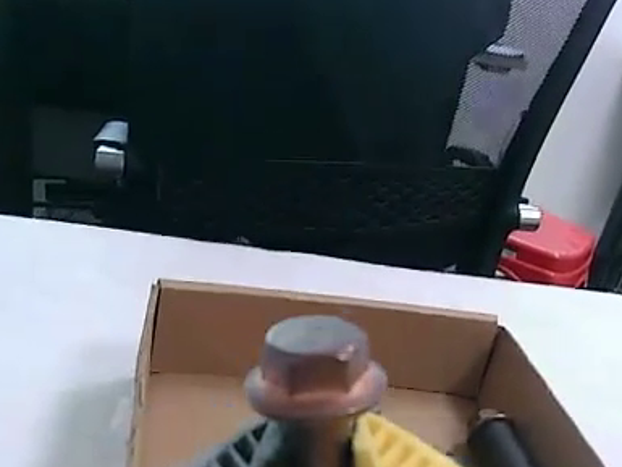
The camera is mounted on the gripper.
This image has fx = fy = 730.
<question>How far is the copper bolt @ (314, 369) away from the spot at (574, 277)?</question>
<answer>140.5 centimetres</answer>
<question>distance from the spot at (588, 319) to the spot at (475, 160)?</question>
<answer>33.1 centimetres</answer>
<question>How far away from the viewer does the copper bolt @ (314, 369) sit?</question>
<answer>10.7 centimetres</answer>
